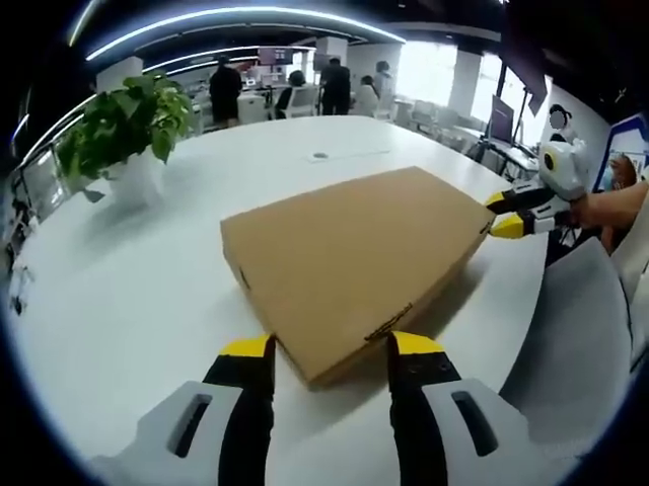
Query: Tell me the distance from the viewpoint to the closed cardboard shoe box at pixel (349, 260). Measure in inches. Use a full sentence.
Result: In this image, the depth of the closed cardboard shoe box at pixel (349, 260) is roughly 5.7 inches.
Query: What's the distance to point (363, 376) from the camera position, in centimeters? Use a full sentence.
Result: From the viewpoint of this photo, point (363, 376) is 17.2 centimeters away.
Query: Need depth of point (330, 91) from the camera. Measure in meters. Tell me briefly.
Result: The z-distance from the camera to point (330, 91) is 2.529 meters.
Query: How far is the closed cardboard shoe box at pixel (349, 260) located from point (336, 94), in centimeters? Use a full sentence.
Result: The segment joining the closed cardboard shoe box at pixel (349, 260) and point (336, 94) has a length of 322.9 centimeters.
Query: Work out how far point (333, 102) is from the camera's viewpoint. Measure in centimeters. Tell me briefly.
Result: Along the camera's viewing axis, point (333, 102) is 265.2 centimeters out.
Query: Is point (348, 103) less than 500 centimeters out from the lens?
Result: yes
